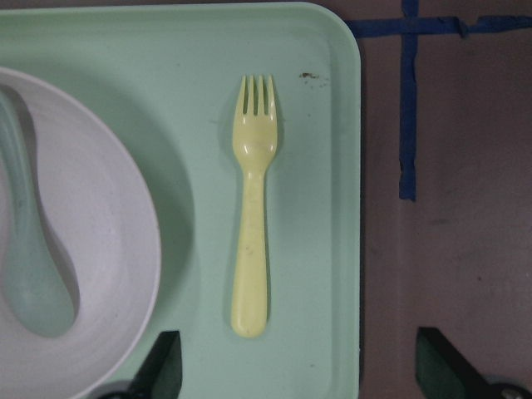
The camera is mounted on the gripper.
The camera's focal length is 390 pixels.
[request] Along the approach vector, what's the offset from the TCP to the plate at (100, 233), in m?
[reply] about 0.071m
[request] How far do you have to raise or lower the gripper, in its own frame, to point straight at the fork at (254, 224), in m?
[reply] up by 0.036m
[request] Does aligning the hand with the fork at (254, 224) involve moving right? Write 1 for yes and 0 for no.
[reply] 0
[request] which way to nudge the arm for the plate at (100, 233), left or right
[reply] left
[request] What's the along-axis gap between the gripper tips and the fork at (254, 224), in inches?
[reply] about 3.1in
